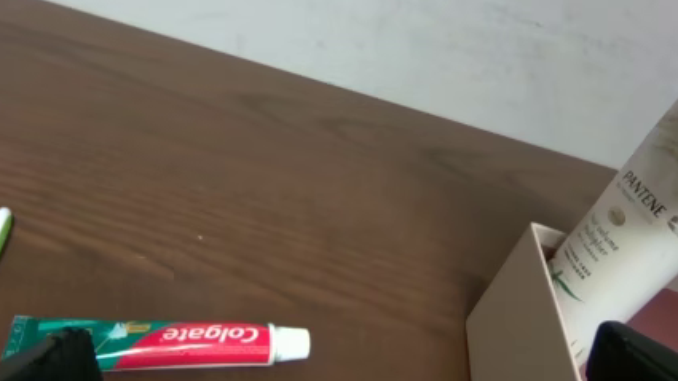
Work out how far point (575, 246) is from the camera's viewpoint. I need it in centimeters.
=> 27.6
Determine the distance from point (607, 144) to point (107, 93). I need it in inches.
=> 23.2
